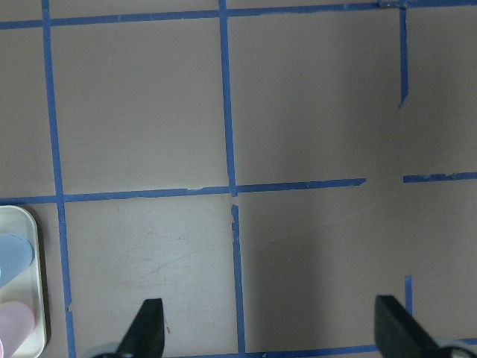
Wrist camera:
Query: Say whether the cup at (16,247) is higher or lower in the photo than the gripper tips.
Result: Higher.
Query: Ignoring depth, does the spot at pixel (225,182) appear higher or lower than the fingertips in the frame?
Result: Higher.
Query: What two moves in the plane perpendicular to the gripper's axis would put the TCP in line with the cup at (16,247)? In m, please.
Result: Left 0.308 meters / down 0.063 meters.
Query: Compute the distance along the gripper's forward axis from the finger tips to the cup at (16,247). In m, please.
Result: Approx. 0.282 meters.
